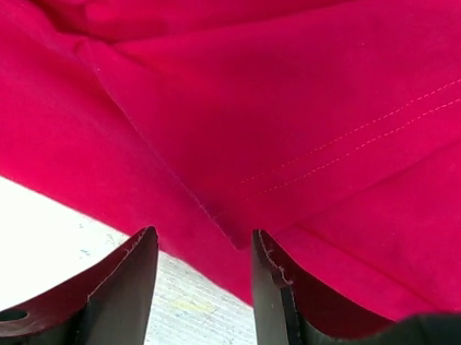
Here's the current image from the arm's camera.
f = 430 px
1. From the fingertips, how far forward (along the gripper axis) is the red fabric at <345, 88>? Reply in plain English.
Measured along the approach axis, the fingertips are short of the red fabric at <345, 88> by 2.1 inches.
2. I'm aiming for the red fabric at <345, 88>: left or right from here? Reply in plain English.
With respect to the fingers, the red fabric at <345, 88> is located on the right.
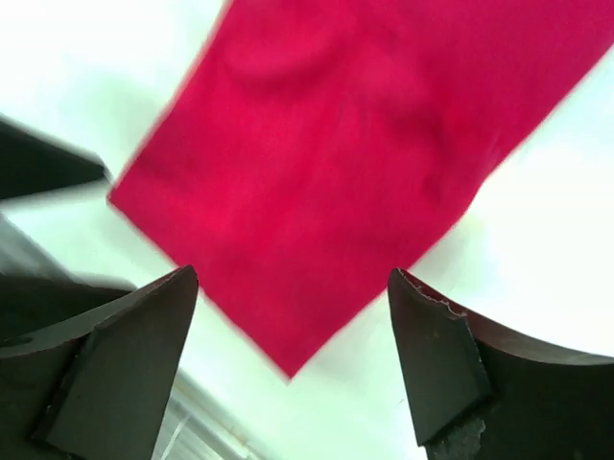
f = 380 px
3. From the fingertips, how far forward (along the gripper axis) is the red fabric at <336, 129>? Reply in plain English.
Measured along the approach axis, the fingertips are short of the red fabric at <336, 129> by 5.2 inches.
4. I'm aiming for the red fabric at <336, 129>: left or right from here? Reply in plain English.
With respect to the fingers, the red fabric at <336, 129> is located on the right.
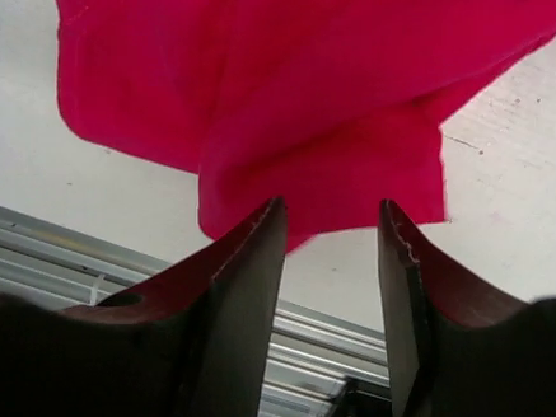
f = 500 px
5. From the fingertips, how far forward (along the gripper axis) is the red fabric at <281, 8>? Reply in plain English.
Measured along the approach axis, the fingertips are short of the red fabric at <281, 8> by 3.5 inches.
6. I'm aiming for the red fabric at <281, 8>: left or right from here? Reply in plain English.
With respect to the fingers, the red fabric at <281, 8> is located on the left.
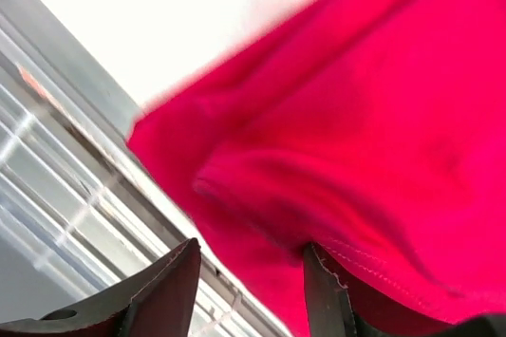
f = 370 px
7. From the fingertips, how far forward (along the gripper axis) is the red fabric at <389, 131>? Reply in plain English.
Measured along the approach axis, the fingertips are short of the red fabric at <389, 131> by 0.8 inches.
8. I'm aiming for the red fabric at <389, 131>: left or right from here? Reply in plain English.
With respect to the fingers, the red fabric at <389, 131> is located on the right.
